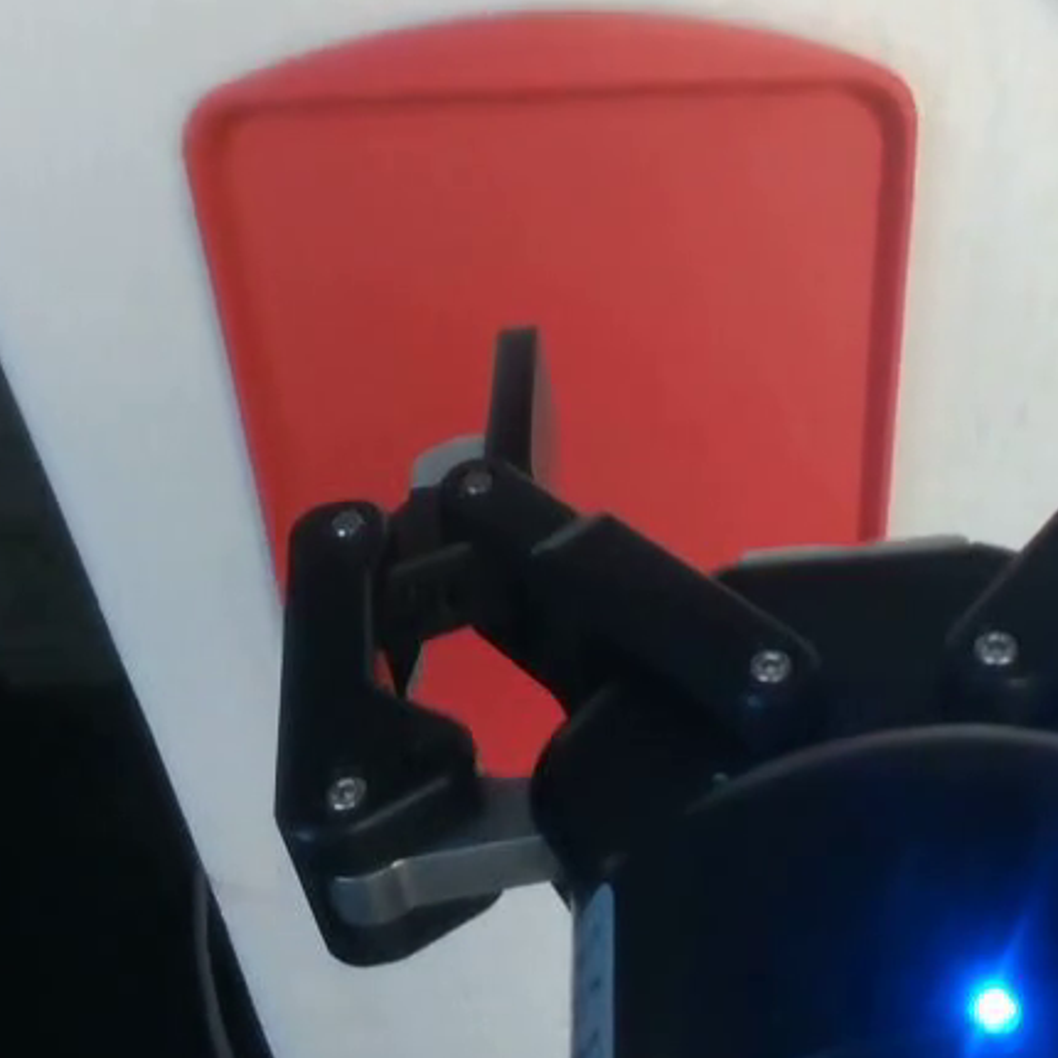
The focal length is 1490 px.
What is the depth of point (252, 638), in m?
0.683
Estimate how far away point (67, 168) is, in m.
0.556
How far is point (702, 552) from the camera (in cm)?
64.7
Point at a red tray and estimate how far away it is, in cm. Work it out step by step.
Pixel: (544, 284)
Endpoints: (216, 295), (900, 287)
Apparent size = √((900 - 216)² + (295 - 287)²) = 684 px
True size ≈ 25.8 cm
Distance from the camera = focal length · true size / apparent size = 1490 · 25.8 / 684 = 56.2 cm
